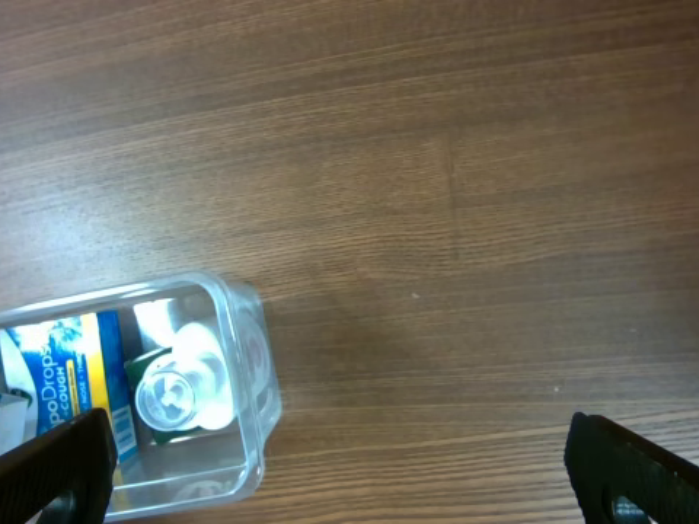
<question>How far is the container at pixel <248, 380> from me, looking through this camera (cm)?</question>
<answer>27</answer>
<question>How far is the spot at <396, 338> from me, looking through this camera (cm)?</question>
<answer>35</answer>
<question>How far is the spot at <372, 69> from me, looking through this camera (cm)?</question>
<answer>35</answer>
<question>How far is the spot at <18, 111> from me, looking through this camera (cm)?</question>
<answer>39</answer>
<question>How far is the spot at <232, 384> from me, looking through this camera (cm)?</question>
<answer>26</answer>
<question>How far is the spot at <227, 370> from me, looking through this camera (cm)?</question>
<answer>26</answer>
